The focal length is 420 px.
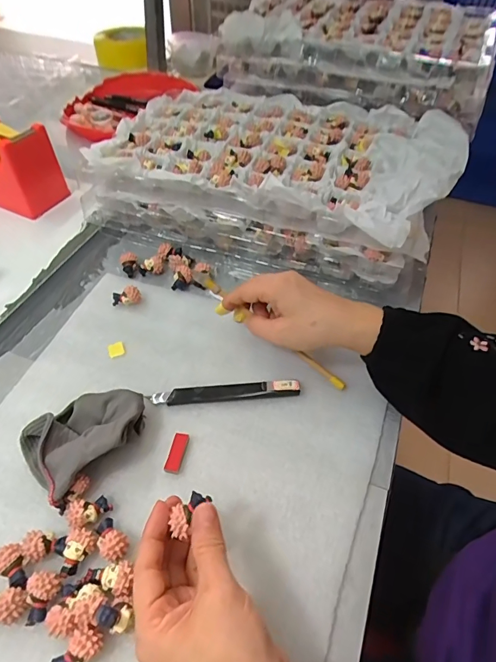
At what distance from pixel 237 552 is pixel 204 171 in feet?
1.32

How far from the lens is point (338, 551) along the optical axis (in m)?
0.30

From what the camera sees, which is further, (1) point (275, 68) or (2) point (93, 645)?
(1) point (275, 68)

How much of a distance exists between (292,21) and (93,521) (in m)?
0.75

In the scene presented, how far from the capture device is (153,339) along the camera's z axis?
0.44 metres

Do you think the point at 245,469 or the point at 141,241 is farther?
the point at 141,241

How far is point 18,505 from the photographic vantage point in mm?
326

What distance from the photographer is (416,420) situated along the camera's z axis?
36.0 cm

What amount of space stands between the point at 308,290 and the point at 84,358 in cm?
23.5

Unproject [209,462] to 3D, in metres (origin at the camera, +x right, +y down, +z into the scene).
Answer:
(-0.032, 0.110, 0.349)

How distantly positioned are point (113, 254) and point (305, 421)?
1.091 ft

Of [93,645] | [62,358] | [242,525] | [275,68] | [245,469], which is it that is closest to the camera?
[93,645]

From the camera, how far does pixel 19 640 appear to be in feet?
0.89

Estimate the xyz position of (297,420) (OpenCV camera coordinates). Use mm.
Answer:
(45, 80, 375)

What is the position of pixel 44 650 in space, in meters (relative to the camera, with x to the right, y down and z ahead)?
(-0.130, 0.205, 0.267)

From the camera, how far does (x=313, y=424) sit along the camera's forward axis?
0.37 m

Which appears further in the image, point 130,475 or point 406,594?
point 406,594

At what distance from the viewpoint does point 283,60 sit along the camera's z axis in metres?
0.70

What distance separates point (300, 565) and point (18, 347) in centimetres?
34.5

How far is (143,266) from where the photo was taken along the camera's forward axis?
19.83 inches

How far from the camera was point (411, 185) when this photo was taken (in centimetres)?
45.4

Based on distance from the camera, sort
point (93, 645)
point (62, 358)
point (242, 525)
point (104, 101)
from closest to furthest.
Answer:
1. point (93, 645)
2. point (242, 525)
3. point (62, 358)
4. point (104, 101)

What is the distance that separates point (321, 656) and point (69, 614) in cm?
16.2
